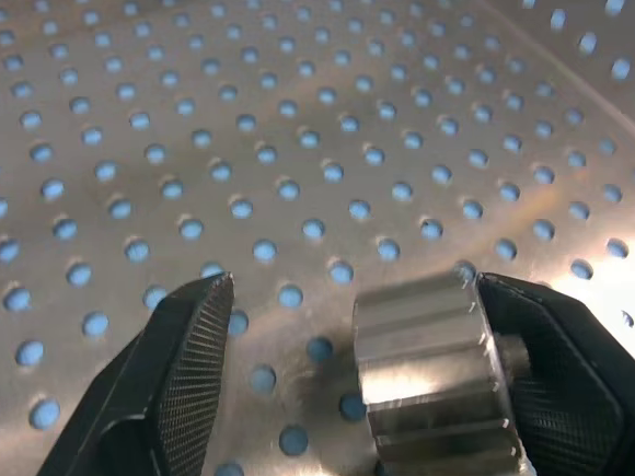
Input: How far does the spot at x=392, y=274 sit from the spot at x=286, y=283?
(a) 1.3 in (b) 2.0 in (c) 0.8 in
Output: (a) 1.3 in
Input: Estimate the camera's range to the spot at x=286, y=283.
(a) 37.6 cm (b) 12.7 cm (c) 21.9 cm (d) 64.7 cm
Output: (b) 12.7 cm
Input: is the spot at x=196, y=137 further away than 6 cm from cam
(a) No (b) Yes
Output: (b) Yes
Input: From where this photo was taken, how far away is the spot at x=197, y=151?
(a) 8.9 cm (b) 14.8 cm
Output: (b) 14.8 cm
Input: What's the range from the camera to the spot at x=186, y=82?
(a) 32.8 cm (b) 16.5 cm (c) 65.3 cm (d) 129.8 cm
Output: (b) 16.5 cm
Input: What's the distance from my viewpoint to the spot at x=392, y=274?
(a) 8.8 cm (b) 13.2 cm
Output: (b) 13.2 cm
